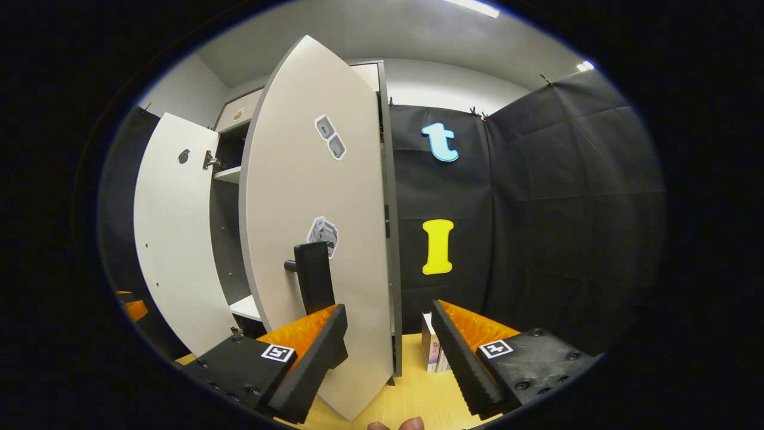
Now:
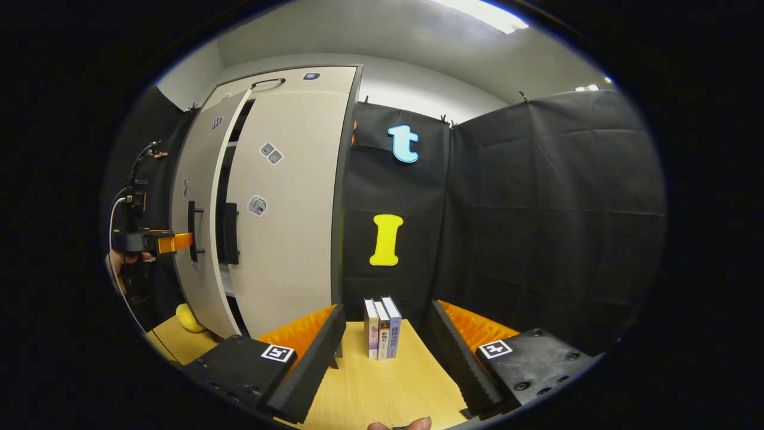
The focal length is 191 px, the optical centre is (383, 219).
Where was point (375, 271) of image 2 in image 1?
[430, 280]
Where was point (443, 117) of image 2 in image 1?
[472, 109]
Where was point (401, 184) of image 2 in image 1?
[445, 185]
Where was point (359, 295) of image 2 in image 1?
[417, 308]
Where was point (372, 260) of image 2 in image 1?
[425, 269]
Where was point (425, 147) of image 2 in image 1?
[463, 143]
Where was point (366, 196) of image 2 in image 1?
[412, 202]
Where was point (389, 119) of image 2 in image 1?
[420, 118]
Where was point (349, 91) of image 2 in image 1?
[377, 89]
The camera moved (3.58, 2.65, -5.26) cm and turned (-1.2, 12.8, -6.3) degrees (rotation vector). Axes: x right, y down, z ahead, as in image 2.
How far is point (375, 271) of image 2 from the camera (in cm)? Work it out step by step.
In image 1: (430, 280)
Lens distortion: too large to triangulate
Depth: about 103.8 cm
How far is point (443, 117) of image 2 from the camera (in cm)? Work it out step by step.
In image 1: (472, 109)
Lens distortion: too large to triangulate
Depth: about 120.4 cm
